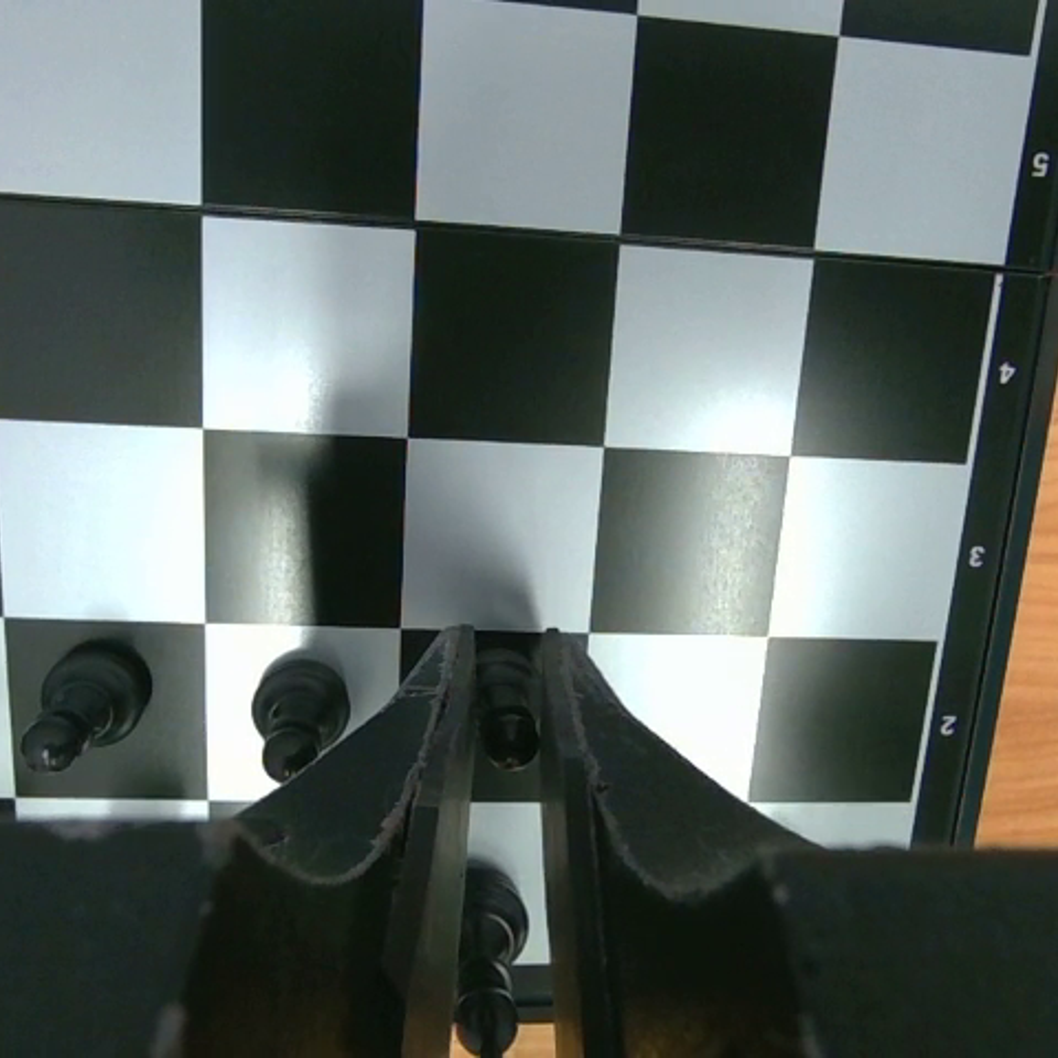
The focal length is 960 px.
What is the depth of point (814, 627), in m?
0.17
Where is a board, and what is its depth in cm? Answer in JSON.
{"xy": [228, 331], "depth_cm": 14.5}
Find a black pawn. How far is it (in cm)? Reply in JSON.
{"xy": [98, 684], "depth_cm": 14.9}
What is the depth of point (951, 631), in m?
0.17
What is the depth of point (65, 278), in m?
0.14
